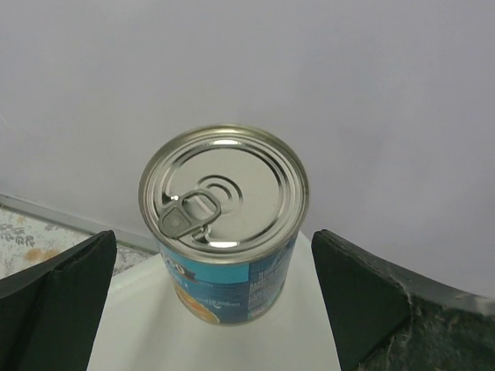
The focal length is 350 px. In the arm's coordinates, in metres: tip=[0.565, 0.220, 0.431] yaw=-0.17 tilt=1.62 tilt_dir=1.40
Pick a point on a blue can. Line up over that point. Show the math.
Blue can: at (226, 233)
Spot straight below the gripper: (216, 252)
Error right in the picture ≈ 0.004 m
Error up in the picture ≈ 0.010 m
Picture right, in the arm's axes = (cos(yaw), sin(yaw)) = (cos(-0.17), sin(-0.17)) = (0.986, -0.169)
Picture up, in the arm's axes = (-sin(yaw), cos(yaw)) = (0.169, 0.986)
Move = error right * picture right + error up * picture up = 0.004 * (0.986, -0.169) + 0.010 * (0.169, 0.986) = (0.006, 0.009) m
New position = tip + move = (0.565, 0.220) + (0.006, 0.009) = (0.571, 0.229) m
Length of the move = sqrt(0.006^2 + 0.009^2) = 0.011 m
Lined up before the move (within 0.02 m)? 0.011 < 0.02, so yes
